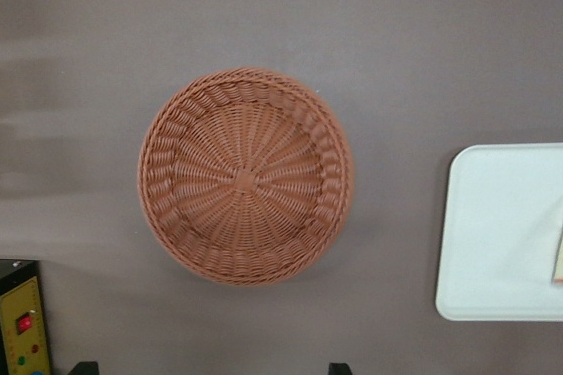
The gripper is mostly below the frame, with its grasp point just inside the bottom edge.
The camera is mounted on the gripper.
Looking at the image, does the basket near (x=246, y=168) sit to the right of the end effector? yes
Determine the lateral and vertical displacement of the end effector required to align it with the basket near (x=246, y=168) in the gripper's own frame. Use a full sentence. In the gripper's own frame, pointing the fingers straight at the basket near (x=246, y=168) calls for a shift of 2 centimetres right and 9 centimetres up.
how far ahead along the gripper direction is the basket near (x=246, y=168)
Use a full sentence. Counting only the direction the gripper points, the basket near (x=246, y=168) is ahead of the jaw tips by 42 centimetres.
